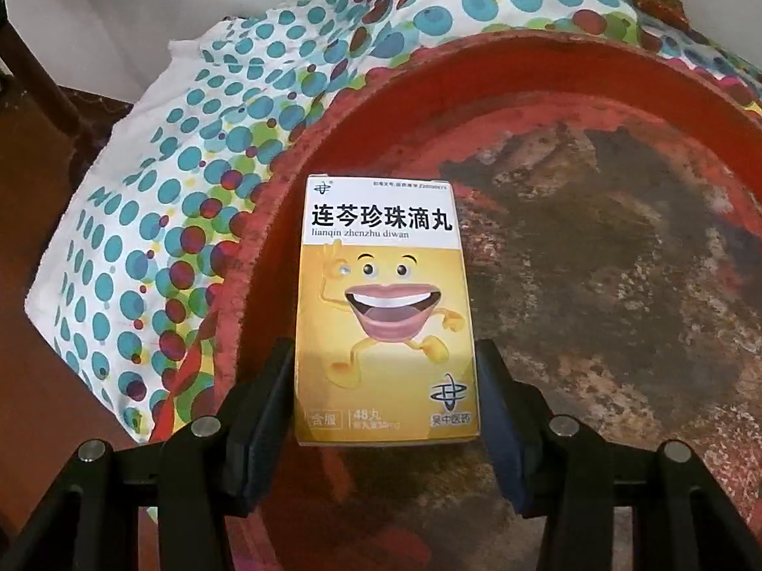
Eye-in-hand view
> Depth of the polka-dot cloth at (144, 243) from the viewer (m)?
0.294 m
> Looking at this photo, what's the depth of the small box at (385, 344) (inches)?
4.3 in
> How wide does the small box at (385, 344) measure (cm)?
4.9 cm
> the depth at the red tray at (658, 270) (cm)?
16.2 cm
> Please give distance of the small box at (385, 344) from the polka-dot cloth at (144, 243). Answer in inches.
10.8 in
